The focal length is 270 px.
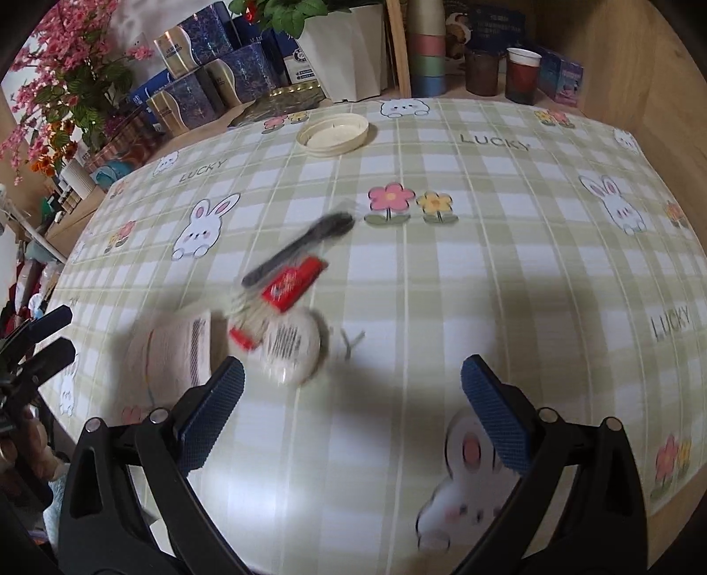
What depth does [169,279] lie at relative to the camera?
236mm

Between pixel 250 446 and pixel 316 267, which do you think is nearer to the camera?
pixel 250 446

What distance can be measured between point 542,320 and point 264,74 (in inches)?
29.41

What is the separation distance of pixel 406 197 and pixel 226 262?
0.17 m

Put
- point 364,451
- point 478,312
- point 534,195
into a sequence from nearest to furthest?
point 364,451, point 478,312, point 534,195

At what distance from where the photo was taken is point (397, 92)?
422mm

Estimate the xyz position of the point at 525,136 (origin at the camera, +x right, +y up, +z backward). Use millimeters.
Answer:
(223, 192, -264)

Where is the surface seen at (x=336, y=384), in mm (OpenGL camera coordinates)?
(-11, -62, -159)

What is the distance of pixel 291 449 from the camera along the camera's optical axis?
0.462 ft

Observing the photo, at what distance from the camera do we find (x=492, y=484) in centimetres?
10.9

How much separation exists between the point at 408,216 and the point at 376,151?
0.358 ft

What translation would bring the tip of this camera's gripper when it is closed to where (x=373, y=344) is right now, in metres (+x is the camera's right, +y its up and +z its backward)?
(0.011, -0.002, -0.039)

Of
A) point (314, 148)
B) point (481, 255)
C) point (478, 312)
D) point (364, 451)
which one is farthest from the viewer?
point (314, 148)

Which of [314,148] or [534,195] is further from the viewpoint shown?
[314,148]

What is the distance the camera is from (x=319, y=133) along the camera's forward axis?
0.32m

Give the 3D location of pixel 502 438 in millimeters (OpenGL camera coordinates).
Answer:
(48, -50, -68)

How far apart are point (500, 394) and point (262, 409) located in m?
0.14

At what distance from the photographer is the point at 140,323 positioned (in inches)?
8.43

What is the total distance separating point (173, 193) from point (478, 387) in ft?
1.44

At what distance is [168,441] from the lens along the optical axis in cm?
5.4

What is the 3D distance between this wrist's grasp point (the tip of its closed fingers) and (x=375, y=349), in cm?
3.9

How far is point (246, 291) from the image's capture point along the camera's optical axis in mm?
199

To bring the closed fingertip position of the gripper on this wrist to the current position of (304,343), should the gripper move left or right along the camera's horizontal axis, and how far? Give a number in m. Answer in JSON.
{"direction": "left", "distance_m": 0.031}

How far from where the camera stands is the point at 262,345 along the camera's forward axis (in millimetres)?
170

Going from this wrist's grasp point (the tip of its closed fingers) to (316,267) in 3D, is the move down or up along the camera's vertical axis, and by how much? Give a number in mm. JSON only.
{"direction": "up", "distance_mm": 48}

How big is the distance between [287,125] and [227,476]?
0.43m

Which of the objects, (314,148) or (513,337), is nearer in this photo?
(513,337)
